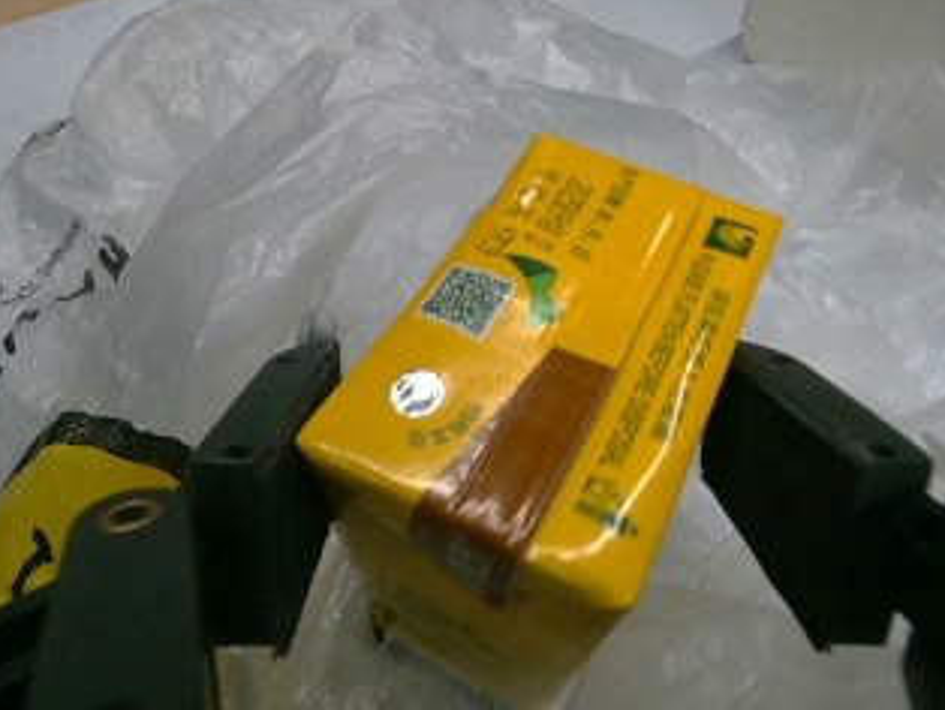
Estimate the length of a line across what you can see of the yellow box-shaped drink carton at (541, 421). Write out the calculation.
True span ≈ 3.4 cm
Edges: (369, 355), (684, 476)
Span in pixels = √((684 − 369)² + (476 − 355)²) = 337 px
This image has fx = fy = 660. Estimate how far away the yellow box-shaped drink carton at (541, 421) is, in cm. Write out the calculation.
Depth = focal length × true span ÷ span in pixels = 660 × 3.4 ÷ 337 = 6.7 cm
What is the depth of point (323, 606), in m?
0.15
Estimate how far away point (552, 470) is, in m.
0.06
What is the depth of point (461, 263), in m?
0.08
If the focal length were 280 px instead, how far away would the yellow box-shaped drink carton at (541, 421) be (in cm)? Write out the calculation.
Depth = focal length × true span ÷ span in pixels = 280 × 3.4 ÷ 337 = 2.8 cm
